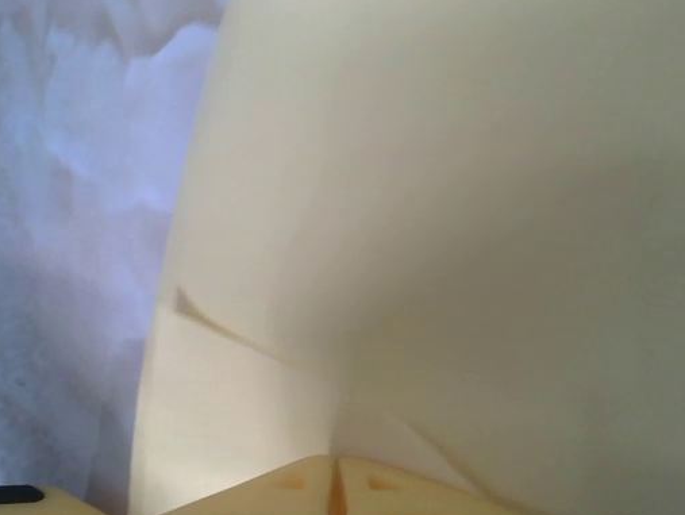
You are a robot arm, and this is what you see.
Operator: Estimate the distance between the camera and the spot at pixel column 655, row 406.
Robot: 6.2 centimeters, roughly.
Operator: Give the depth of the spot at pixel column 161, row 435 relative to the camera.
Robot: Its depth is about 12.0 centimeters.
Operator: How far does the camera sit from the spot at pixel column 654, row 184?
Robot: Around 5.9 centimeters.
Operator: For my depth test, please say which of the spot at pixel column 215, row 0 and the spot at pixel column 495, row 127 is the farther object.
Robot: The spot at pixel column 215, row 0 lies farther out.
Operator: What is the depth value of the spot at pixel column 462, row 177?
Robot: Depth: 7.1 centimeters.
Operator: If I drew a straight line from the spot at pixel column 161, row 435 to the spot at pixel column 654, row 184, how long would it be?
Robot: 10.9 centimeters
